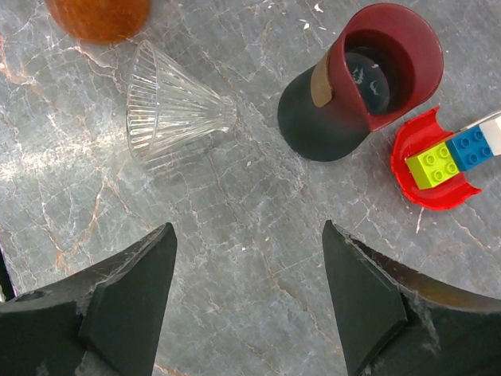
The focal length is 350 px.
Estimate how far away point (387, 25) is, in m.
0.234
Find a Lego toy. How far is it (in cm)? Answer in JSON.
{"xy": [471, 151], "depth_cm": 30.7}
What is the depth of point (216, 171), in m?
0.323
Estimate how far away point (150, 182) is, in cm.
31.2
